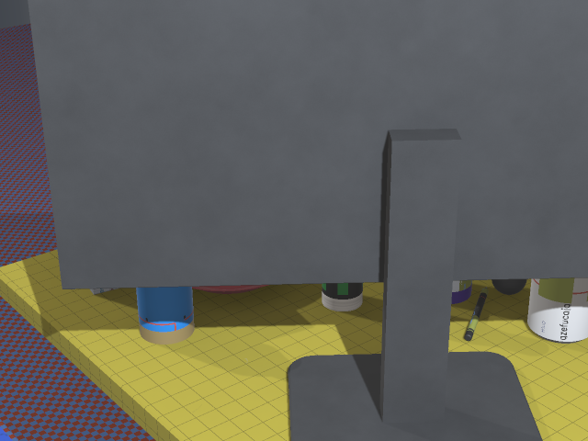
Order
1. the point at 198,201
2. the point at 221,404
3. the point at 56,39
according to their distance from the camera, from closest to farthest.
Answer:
1. the point at 56,39
2. the point at 198,201
3. the point at 221,404

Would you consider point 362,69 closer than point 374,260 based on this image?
Yes

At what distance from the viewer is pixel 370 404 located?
96.6cm

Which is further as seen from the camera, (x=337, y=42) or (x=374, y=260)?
(x=374, y=260)

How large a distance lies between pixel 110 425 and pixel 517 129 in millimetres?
1767

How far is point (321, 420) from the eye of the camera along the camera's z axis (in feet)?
3.101

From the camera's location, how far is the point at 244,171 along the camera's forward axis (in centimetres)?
86.1

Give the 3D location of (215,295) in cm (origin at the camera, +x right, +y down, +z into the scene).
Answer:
(-8.8, 8.4, 117.3)

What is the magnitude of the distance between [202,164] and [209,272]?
0.327ft

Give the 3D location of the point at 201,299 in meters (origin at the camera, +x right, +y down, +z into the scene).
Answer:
(-0.102, 0.088, 1.164)

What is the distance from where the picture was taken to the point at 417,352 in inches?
35.81

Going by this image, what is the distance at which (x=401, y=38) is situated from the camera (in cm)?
81.6

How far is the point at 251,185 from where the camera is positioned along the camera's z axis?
34.10 inches

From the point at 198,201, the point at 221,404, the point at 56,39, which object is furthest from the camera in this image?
the point at 221,404

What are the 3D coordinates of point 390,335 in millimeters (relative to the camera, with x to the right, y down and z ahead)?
(82, 99, 902)

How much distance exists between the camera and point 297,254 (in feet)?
2.936

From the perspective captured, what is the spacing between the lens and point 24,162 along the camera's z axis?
387.6 cm

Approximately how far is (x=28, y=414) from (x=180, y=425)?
5.296 ft

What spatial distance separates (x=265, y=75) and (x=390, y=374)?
0.286m

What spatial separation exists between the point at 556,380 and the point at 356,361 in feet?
0.637

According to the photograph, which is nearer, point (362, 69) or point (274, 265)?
point (362, 69)

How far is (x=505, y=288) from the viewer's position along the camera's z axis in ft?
3.774

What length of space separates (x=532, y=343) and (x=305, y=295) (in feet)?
0.831
